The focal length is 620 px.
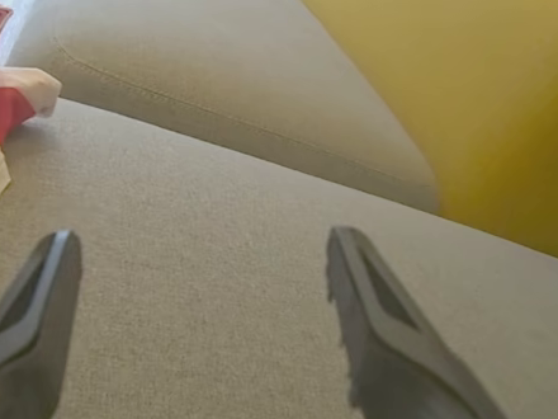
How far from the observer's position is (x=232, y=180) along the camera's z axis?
0.464 m

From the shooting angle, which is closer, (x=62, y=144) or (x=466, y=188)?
(x=62, y=144)

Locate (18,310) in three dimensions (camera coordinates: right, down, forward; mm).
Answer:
(-37, 14, 85)

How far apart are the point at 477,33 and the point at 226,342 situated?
0.733 meters

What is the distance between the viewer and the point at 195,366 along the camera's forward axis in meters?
0.297

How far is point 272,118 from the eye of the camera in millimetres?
755

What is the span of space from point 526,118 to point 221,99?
37.2 cm

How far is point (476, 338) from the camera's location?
443 mm

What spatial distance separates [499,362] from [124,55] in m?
0.486

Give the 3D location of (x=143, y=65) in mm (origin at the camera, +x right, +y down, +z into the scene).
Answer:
(-155, -165, 688)

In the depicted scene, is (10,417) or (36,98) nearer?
(10,417)

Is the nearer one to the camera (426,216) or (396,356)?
(396,356)

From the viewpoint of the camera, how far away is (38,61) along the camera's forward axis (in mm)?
648

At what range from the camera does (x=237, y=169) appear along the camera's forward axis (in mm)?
485

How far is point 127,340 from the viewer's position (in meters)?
0.288

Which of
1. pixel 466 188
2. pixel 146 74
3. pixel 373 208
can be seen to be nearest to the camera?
pixel 373 208

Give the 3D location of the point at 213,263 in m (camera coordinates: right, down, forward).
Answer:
(-0.039, 0.031, 0.366)

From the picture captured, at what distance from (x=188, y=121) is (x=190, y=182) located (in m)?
0.294

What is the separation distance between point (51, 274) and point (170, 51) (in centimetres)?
67.3

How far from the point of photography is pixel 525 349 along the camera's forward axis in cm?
46.5

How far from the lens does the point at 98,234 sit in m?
0.337

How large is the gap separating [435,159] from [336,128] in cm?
17.3

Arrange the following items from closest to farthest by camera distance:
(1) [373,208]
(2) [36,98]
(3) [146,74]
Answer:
(2) [36,98] < (1) [373,208] < (3) [146,74]
